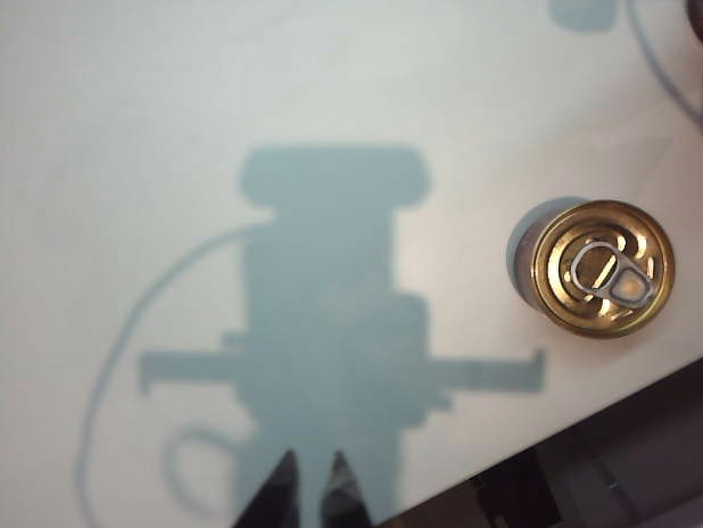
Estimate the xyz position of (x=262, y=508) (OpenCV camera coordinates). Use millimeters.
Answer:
(-14, 38, 81)

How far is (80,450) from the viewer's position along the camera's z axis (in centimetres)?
27.0

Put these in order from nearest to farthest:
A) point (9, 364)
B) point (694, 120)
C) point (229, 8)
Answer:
point (694, 120) → point (229, 8) → point (9, 364)

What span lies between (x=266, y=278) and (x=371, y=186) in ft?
0.223

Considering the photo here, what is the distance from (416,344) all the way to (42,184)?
7.96 inches

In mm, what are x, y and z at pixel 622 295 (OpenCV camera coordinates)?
(107, 12, 203)

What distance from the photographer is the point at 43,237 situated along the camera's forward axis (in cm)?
26.5

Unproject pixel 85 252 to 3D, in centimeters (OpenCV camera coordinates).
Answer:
(-13.3, -0.6, 26.3)

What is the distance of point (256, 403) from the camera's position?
0.846ft

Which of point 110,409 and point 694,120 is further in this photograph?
point 110,409

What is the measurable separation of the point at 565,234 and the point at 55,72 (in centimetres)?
25.2

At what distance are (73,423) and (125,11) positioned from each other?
20.7 centimetres

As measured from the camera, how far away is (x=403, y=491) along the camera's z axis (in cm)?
25.2

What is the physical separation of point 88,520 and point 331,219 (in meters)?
0.201

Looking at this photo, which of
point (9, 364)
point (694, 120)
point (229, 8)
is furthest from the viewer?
point (9, 364)

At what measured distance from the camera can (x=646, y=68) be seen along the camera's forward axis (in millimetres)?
228

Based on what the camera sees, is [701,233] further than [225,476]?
No

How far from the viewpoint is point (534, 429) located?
243 mm

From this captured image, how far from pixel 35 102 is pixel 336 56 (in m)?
0.152

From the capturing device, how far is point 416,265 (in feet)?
0.803

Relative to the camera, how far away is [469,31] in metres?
0.236

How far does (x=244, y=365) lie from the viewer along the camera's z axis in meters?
0.257

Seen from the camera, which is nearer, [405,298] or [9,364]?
[405,298]
